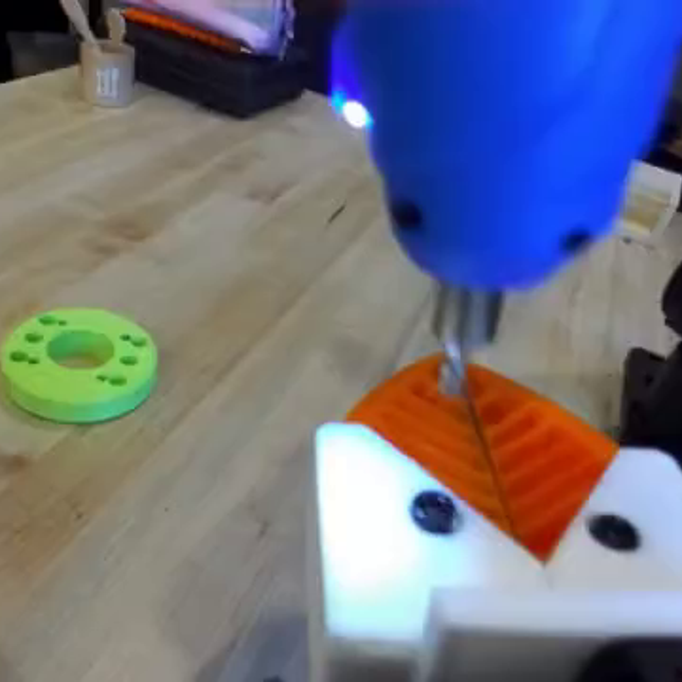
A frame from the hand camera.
the bright green disc located at 78,357 physical width (centimeters):
8.7
